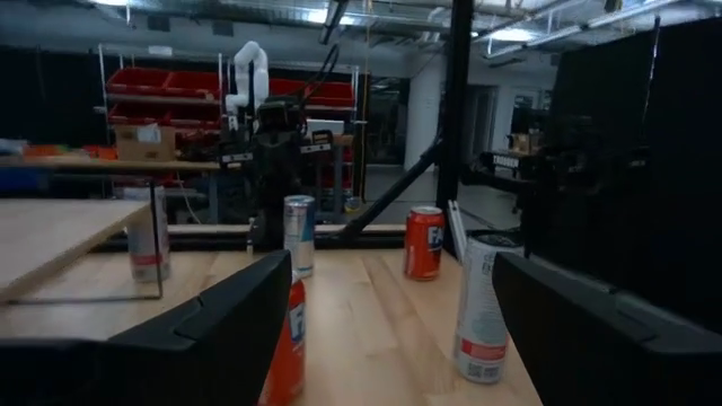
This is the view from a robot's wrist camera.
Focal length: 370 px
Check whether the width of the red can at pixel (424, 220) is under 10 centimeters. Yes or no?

Yes.

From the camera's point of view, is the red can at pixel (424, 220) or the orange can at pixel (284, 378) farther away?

The red can.

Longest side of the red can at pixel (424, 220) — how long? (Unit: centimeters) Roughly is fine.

Around 13 centimeters.

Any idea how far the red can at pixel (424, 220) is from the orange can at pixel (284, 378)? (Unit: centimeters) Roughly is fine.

Around 36 centimeters.

